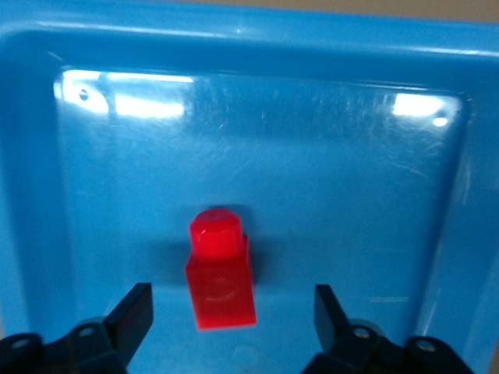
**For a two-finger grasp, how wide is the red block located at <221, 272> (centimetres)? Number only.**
3.3

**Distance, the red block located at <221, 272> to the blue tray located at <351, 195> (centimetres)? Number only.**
8.2

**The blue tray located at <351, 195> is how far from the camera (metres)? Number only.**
0.169

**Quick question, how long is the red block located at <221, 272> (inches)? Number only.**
2.4

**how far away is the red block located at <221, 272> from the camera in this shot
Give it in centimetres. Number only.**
14.8

